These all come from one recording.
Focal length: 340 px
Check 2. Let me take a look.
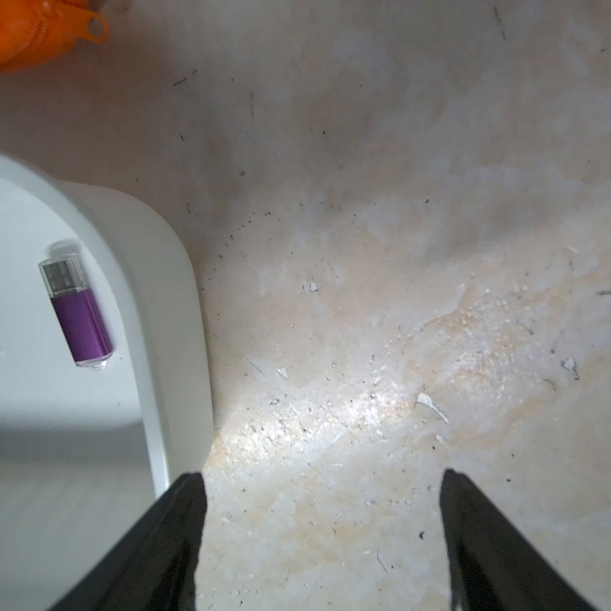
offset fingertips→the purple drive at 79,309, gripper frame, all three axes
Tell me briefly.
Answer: The fingertips need to go 4.3 inches left, 0.5 inches up and 3.1 inches forward.
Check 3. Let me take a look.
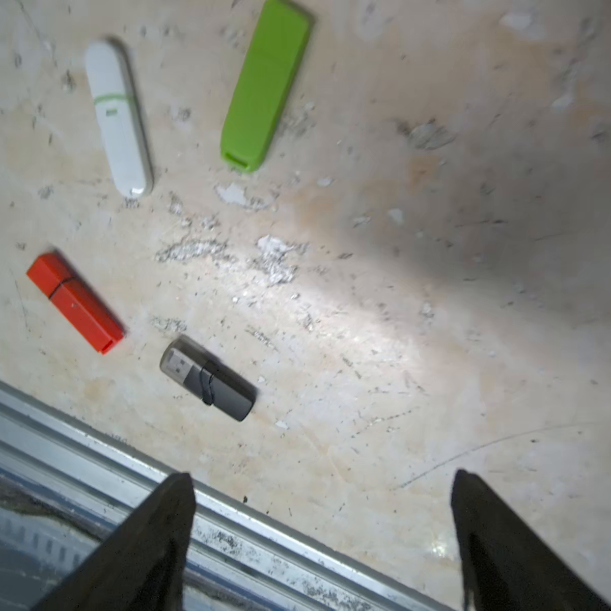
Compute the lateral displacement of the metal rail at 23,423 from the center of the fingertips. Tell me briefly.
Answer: Estimate: 7.5 inches left.
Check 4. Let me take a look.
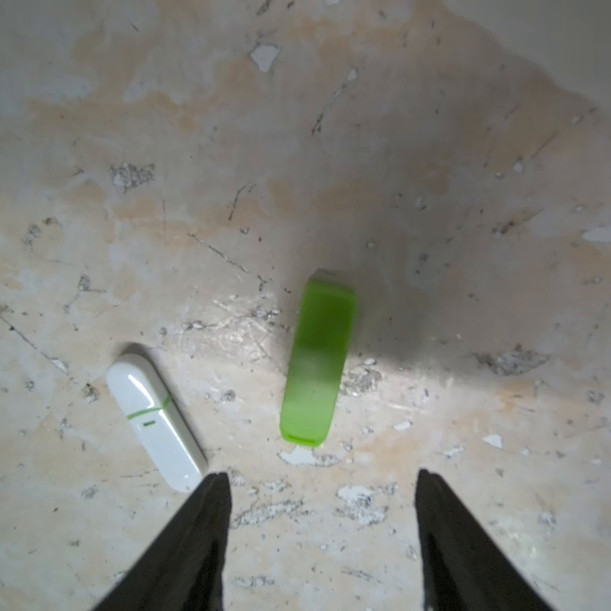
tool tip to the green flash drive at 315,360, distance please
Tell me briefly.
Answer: 1.4 inches from the fingertips.
